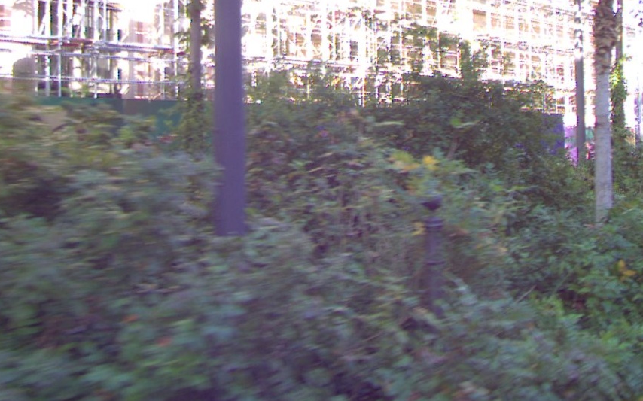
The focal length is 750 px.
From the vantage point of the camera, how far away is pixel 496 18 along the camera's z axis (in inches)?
1535

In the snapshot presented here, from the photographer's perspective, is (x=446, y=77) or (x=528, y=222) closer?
(x=528, y=222)

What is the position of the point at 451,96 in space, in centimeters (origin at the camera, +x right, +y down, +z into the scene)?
(123, -96, 712)

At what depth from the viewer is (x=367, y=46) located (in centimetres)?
825

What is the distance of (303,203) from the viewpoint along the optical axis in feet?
18.2

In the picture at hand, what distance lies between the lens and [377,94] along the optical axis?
6.84m

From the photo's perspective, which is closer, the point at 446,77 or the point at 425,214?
the point at 425,214

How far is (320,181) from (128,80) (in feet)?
64.6

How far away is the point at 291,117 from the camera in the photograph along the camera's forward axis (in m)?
6.92

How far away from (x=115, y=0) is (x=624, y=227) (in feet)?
52.4

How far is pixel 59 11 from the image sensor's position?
18.0 meters

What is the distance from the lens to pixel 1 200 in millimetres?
3530

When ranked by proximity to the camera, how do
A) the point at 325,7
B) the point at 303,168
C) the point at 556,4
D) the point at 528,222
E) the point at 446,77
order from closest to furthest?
the point at 528,222
the point at 303,168
the point at 446,77
the point at 325,7
the point at 556,4

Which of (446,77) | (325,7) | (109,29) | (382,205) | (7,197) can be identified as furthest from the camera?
(325,7)

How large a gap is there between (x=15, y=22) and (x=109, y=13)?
409 cm

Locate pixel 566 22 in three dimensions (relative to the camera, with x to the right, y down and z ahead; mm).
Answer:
(13181, -9289, 40392)

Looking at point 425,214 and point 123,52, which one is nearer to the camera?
point 425,214

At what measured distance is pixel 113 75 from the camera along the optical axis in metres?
23.1

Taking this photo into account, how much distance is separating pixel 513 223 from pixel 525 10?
1481 inches

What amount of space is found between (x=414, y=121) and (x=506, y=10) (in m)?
35.1

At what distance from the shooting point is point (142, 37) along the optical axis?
23185mm

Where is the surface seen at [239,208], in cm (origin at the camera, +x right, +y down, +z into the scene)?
(-56, 4, 504)

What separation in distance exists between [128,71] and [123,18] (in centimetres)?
166
